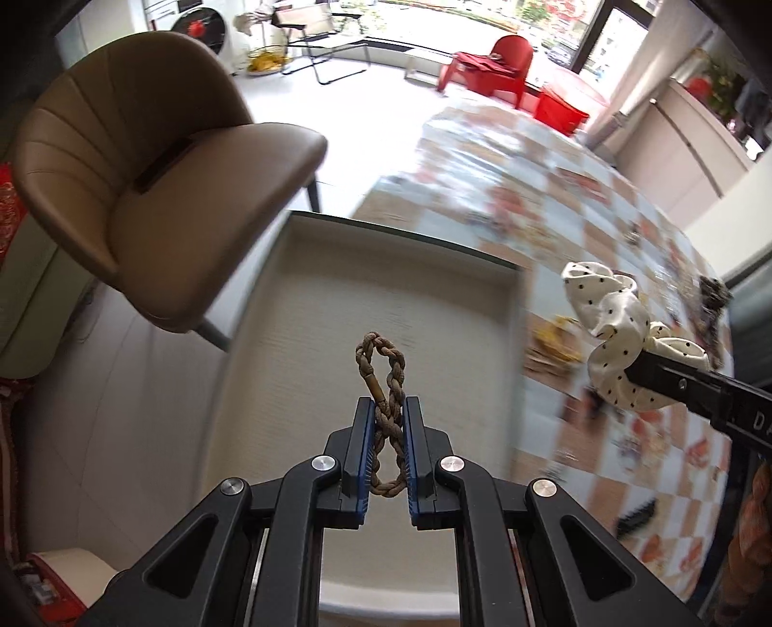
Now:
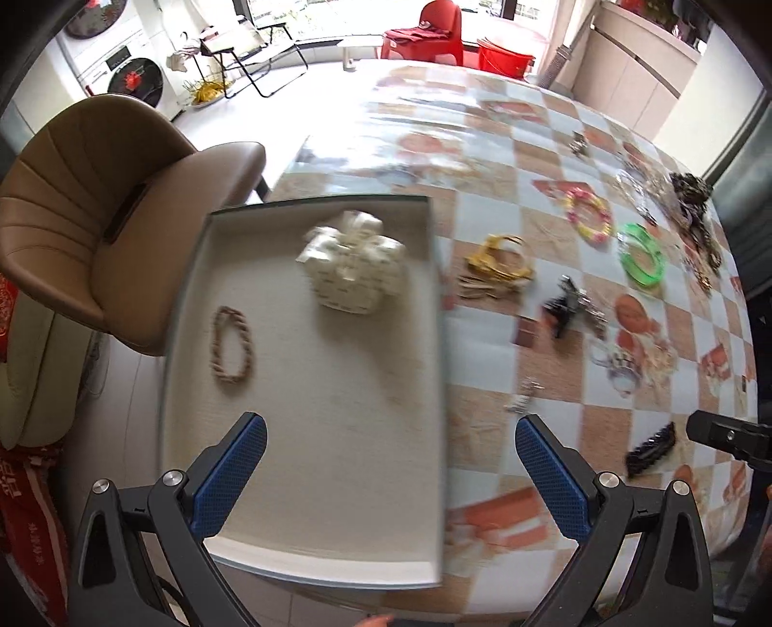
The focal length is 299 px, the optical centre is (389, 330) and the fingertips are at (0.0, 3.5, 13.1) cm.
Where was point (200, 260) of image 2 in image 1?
[272, 259]
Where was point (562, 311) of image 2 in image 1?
[601, 397]
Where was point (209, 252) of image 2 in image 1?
[282, 253]
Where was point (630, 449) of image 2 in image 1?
[621, 516]
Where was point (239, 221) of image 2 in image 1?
[321, 230]
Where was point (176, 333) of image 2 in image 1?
[238, 336]
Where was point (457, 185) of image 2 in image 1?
[535, 256]
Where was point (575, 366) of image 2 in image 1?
[597, 443]
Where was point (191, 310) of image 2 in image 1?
[257, 313]
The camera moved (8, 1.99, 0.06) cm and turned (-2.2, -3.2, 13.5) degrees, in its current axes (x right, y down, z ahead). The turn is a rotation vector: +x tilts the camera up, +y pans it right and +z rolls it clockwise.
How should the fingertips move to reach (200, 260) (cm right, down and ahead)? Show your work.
Match in image 1: (272, 259)
Lens distortion: too large to triangulate
Depth by eye ≈ 22.5 cm
Right of the camera ≈ -17.1 cm
Down from the camera ≈ -6.3 cm
Offset = (right, down, depth) − fingertips = (-17.1, -6.3, 22.5) − (0.0, 3.5, 13.1) = (-17.1, -9.8, 9.4) cm
Between the fingers? no
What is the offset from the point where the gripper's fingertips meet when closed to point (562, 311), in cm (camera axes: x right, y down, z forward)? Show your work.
Match in image 1: (601, 397)
Lens distortion: too large to triangulate
Depth by eye ≈ 21.9 cm
Right of the camera ≈ 14.4 cm
Down from the camera ≈ -1.5 cm
Offset = (right, down, depth) − fingertips = (14.4, -1.5, 21.9) − (0.0, 3.5, 13.1) = (14.4, -5.0, 8.8) cm
Between the fingers? no
